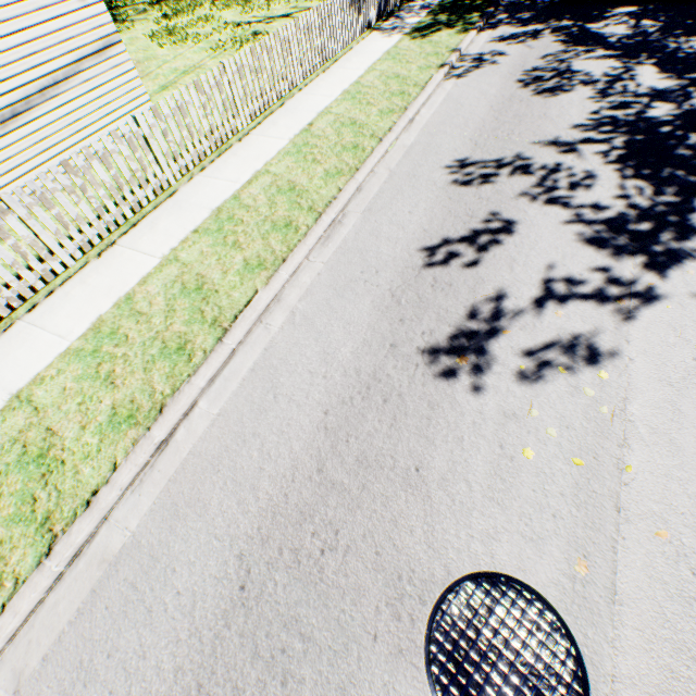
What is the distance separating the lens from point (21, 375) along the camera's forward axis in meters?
4.46

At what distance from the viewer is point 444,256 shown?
5160 mm

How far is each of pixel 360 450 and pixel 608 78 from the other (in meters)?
10.3

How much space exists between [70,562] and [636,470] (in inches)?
212

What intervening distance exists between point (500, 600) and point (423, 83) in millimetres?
10367

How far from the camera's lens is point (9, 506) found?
11.5 ft

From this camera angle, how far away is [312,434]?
376cm

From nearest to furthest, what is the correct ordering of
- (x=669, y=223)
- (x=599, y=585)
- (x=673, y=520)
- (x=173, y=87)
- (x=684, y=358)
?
(x=599, y=585), (x=673, y=520), (x=684, y=358), (x=669, y=223), (x=173, y=87)

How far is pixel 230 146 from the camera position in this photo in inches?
299

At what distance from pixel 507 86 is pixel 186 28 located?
44.8 feet

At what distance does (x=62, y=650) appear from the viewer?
2.89 meters

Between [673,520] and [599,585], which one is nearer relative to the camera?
[599,585]

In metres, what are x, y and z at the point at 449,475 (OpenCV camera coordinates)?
(0.99, 1.24, 3.38)

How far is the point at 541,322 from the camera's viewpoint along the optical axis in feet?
14.2

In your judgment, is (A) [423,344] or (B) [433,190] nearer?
(A) [423,344]

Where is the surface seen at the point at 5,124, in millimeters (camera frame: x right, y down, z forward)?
(-6538, -4272, 6652)

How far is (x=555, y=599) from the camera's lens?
278 cm

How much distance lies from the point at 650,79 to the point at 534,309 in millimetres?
7837

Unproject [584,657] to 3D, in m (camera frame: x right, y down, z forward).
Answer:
(1.75, 2.29, 2.57)

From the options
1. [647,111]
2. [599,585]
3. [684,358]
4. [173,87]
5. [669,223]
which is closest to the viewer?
[599,585]

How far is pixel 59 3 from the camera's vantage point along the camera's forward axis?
6805 mm

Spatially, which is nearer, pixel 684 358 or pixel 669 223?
pixel 684 358

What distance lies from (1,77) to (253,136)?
4.50 meters
